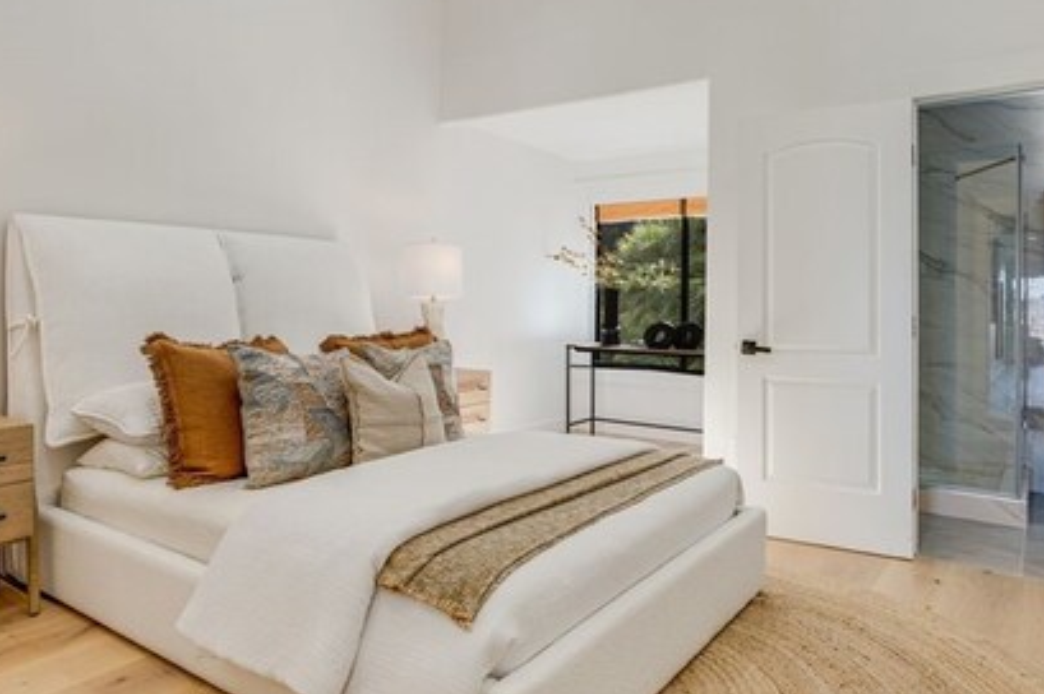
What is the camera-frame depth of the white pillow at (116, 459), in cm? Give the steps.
Edges: (77, 458), (166, 472)
Actual size across the view ~ 30.7 cm
Apparent size = sqrt((166 - 77)**2 + (472 - 458)**2) = 90 px
Focal length ~ 760 px
Distance = focal length * actual size / apparent size = 760 * 30.7 / 90 = 259.2 cm
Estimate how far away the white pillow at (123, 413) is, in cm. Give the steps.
Edges: (73, 413), (162, 413)
Actual size across the view ~ 30.4 cm
Apparent size = 162 - 73 = 89 px
Distance = focal length * actual size / apparent size = 760 * 30.4 / 89 = 259.6 cm
